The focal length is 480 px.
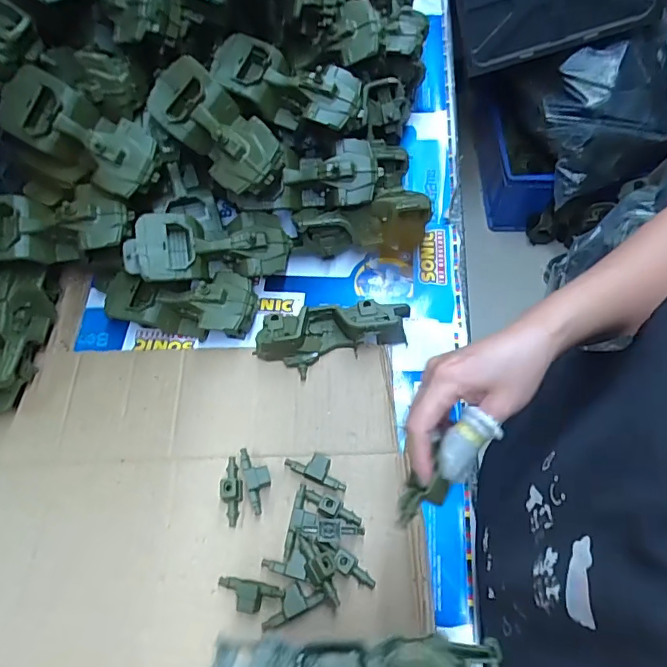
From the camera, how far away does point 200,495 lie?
0.514m

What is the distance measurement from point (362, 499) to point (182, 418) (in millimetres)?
220

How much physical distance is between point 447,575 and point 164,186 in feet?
1.827

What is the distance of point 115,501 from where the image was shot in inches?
20.26

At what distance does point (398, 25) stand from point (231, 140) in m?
0.316

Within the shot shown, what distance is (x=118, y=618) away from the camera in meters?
0.464

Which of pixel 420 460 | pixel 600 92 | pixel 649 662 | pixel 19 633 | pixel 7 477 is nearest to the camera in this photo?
pixel 649 662

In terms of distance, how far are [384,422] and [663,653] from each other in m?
0.361

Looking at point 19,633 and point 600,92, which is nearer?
point 19,633

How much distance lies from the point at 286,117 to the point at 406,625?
0.557 m

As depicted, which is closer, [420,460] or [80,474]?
[420,460]

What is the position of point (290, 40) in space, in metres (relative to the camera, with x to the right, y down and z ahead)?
(-0.053, -0.362, 0.598)

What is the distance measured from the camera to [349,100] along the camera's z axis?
551 millimetres

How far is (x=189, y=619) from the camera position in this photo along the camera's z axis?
0.464m

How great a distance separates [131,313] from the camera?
564 mm

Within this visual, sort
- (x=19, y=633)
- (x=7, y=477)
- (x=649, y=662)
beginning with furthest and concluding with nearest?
(x=7, y=477), (x=19, y=633), (x=649, y=662)

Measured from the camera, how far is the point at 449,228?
65.5 centimetres

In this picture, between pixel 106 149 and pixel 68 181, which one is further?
pixel 68 181

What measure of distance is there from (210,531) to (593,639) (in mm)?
370

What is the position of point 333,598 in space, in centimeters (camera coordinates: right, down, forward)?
(0.0, 24.5, 44.7)

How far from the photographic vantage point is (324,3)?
54.2 centimetres

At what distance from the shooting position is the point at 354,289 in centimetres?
61.9

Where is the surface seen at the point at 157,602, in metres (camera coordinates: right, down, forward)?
(-0.172, 0.261, 0.471)
